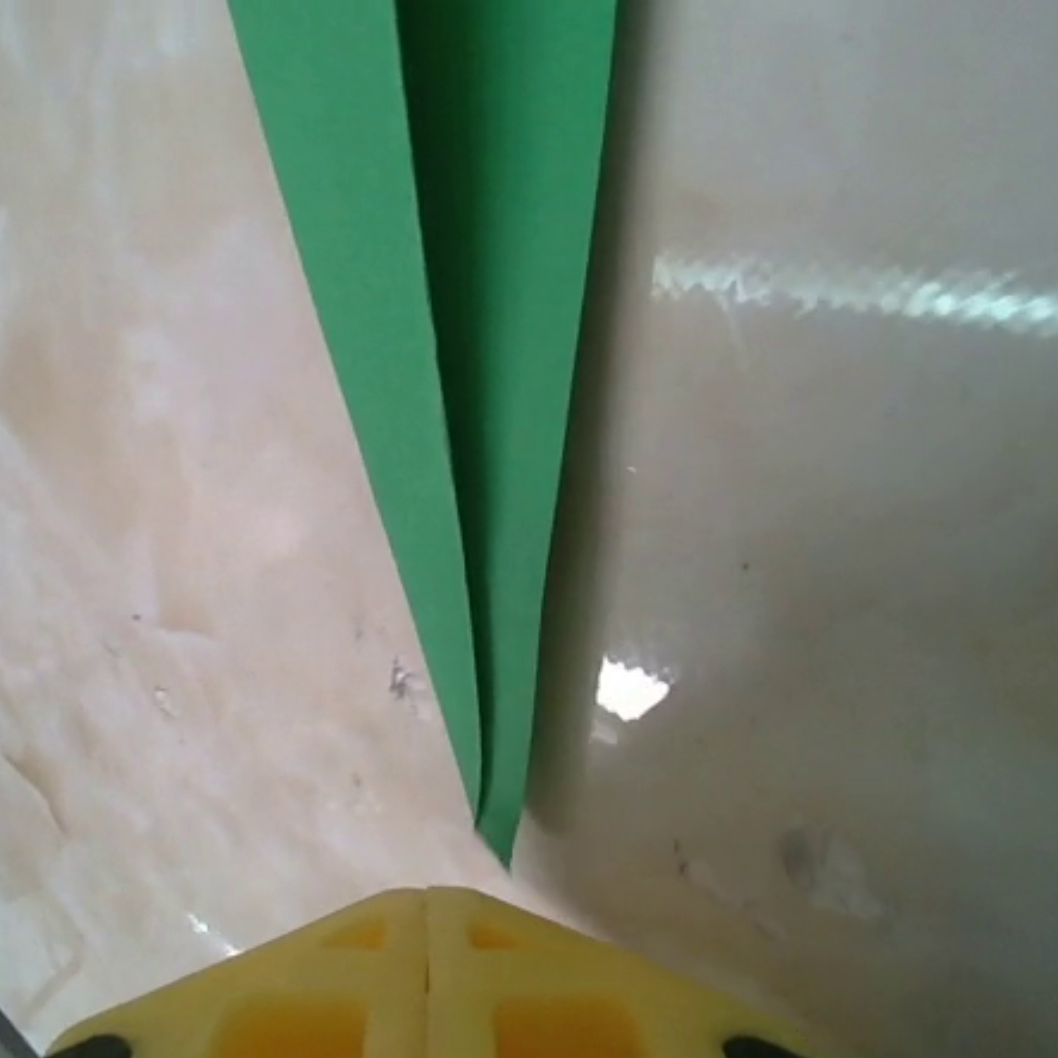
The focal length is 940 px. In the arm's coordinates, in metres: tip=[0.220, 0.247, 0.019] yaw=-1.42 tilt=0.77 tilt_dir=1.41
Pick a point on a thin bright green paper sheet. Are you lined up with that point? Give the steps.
Thin bright green paper sheet: pixel (434, 129)
Spot straight below the gripper: (499, 893)
Offset right in the image ≈ -0.002 m
Offset up in the image ≈ 0.075 m
Image right, in the arm's axes = (cos(yaw), sin(yaw)) = (cos(-1.42), sin(-1.42)) = (0.150, -0.989)
Image up, in the arm's axes = (-sin(yaw), cos(yaw)) = (0.989, 0.150)
Move = offset right × image right + offset up × image up = -0.002 × (0.150, -0.989) + 0.075 × (0.989, 0.150) = (0.074, 0.013) m
Target = tip + move = (0.220, 0.247) + (0.074, 0.013) = (0.294, 0.260) m
Length of the move = √(0.074² + 0.013²) = 0.075 m
Lined up (within 0.02 m)? 0.075 ≥ 0.02, so no
